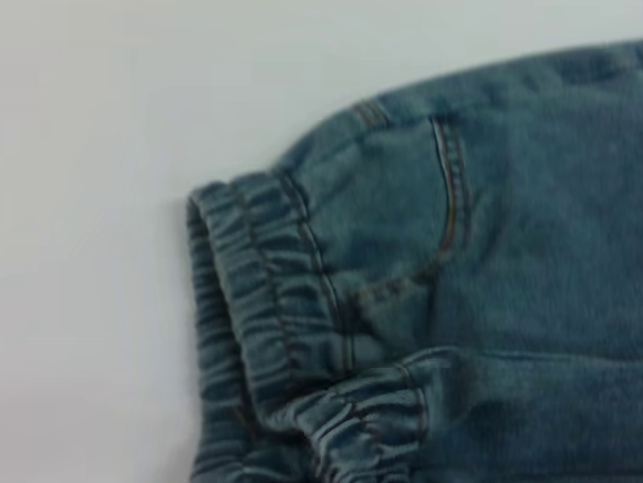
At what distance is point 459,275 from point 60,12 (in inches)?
9.14

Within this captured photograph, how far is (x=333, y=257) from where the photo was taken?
0.276m

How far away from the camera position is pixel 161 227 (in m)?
0.287

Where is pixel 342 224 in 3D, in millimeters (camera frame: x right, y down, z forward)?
(9, -7, 283)

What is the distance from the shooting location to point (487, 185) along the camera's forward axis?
0.300 metres

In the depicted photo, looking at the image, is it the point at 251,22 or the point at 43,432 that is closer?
the point at 43,432

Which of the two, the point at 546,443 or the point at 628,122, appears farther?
the point at 628,122

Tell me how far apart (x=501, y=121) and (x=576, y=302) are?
0.091 meters

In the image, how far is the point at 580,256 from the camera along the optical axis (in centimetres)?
28.8

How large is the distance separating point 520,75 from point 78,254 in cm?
21.8

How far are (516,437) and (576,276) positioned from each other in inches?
2.97

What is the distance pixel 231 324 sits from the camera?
0.258 metres

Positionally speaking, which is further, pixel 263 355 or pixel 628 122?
pixel 628 122

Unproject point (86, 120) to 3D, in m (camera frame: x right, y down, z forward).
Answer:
(-0.107, -0.055, 0.308)

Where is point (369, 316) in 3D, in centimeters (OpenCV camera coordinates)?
(1.9, 2.9, 26.5)

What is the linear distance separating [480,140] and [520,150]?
0.061ft

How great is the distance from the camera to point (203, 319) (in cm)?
26.6

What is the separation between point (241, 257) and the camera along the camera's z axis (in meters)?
0.268

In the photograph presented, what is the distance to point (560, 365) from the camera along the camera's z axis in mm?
259

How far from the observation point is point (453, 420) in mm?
248
